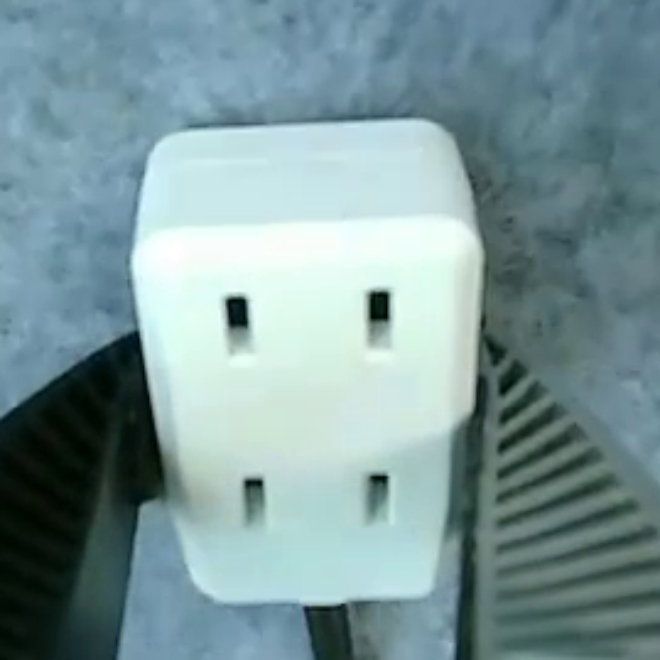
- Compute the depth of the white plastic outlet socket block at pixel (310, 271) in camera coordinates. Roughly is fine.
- 10 centimeters
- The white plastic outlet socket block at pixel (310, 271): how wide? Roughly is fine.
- 3 centimeters
